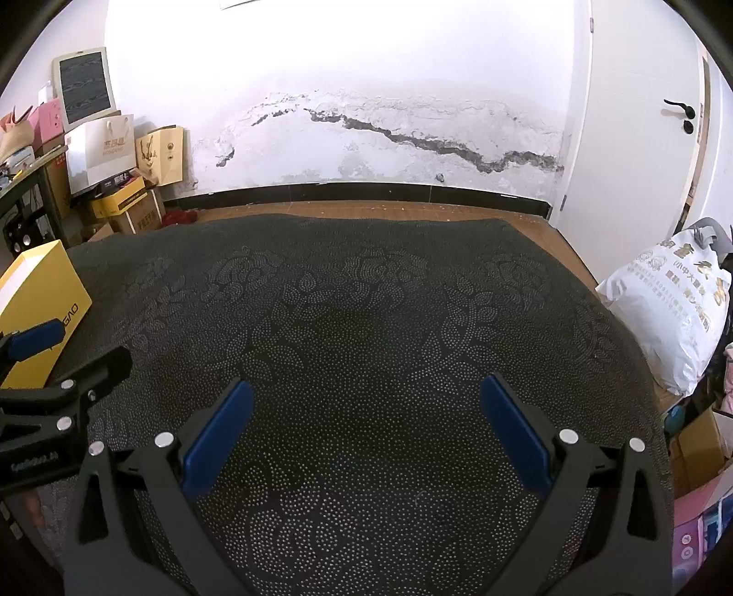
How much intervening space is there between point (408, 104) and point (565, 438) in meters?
1.50

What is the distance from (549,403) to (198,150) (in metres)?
1.80

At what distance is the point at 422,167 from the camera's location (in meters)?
1.38

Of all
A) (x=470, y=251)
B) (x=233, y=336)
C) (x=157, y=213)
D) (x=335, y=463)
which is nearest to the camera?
(x=335, y=463)

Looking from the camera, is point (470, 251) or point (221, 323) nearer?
point (221, 323)

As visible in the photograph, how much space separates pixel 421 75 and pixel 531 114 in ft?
2.11

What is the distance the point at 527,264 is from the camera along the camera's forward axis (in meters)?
0.33

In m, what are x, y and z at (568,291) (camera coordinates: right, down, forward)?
(0.250, -0.012, 0.288)

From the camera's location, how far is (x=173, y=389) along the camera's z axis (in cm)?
18.4

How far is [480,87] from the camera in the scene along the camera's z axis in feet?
3.43

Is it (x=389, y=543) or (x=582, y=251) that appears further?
(x=582, y=251)

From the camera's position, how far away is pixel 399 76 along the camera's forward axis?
1.05m

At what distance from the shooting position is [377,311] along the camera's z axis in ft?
0.84

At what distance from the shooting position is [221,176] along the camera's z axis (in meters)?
1.36

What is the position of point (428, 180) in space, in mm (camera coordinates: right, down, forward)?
(327, -661, 1422)

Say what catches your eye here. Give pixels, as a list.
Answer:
- white bag (669,312)

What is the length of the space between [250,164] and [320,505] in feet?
5.30

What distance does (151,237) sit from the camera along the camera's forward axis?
375 mm
